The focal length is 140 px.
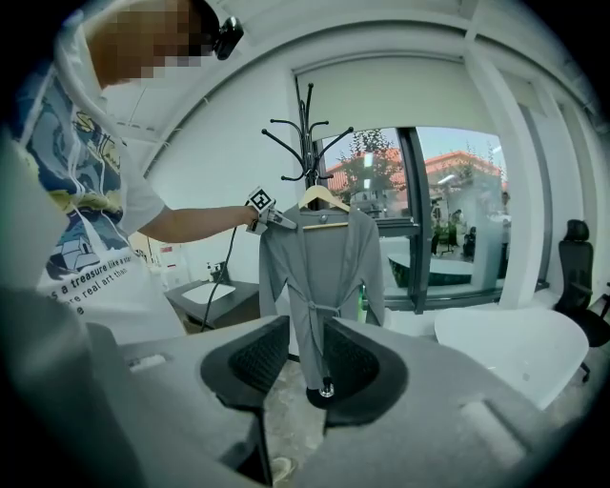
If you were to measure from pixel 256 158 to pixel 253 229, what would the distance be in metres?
0.68

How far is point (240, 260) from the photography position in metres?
1.05

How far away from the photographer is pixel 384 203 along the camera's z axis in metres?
0.91

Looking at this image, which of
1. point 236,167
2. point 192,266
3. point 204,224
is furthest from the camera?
point 192,266

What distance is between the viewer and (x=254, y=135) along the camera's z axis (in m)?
0.86

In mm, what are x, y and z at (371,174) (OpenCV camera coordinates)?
(450, -489, 902)

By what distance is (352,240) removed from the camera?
527 mm

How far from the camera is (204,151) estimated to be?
3.527 ft

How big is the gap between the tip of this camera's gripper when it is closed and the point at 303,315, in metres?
0.48

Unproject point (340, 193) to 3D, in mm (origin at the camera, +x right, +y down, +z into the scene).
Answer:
(247, -377, 1002)

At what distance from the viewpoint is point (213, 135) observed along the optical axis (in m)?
1.01

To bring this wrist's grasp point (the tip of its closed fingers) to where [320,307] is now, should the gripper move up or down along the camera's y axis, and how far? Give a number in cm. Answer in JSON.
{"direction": "down", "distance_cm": 19.6}

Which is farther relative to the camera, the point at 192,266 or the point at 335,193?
the point at 192,266

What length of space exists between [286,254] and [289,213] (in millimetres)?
152

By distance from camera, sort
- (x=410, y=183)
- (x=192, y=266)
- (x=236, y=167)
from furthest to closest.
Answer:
(x=192, y=266) > (x=236, y=167) > (x=410, y=183)

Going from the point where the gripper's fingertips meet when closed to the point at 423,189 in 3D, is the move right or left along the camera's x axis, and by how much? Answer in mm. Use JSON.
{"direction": "right", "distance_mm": 733}

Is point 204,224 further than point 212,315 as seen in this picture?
No

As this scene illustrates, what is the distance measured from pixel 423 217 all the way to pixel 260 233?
0.94m

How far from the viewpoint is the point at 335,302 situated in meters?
0.56

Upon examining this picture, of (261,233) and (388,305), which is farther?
(388,305)

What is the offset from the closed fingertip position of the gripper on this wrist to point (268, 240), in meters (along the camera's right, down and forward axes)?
(-0.135, -0.068, 0.412)

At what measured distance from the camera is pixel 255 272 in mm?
1009

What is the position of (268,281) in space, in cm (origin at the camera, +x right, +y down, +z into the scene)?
(-14.5, 13.9, 52.2)

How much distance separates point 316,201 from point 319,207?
2.5cm

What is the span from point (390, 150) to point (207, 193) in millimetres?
1520

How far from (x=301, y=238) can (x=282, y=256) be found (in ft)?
0.32

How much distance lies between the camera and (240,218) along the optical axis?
18.27 inches
